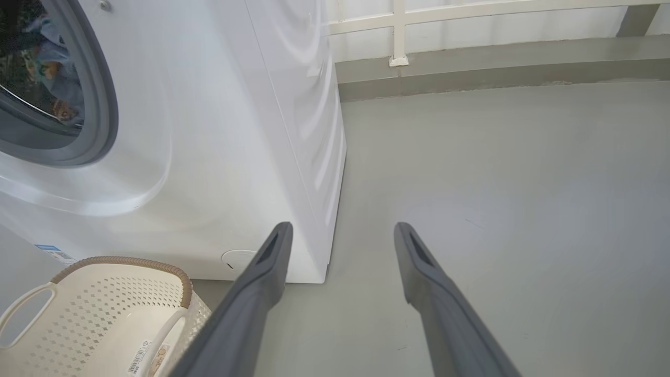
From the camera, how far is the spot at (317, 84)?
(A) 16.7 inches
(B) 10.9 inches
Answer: A
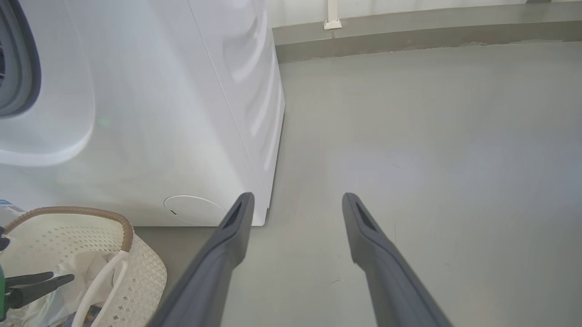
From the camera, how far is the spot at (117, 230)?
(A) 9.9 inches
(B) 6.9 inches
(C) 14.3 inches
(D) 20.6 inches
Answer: C
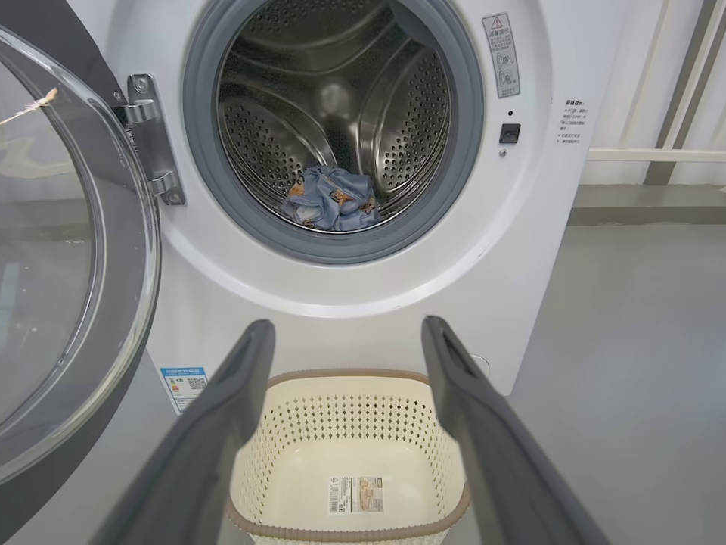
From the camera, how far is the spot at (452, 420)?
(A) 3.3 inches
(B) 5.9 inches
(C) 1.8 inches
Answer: A
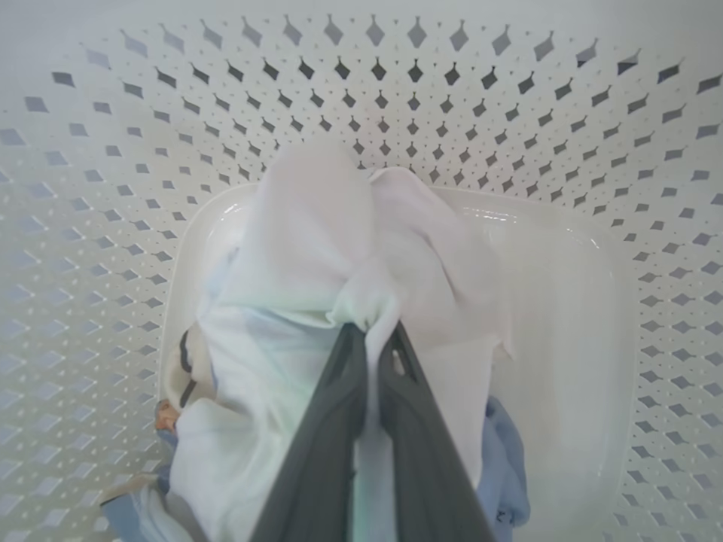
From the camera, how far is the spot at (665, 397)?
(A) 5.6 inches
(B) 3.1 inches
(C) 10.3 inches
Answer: A
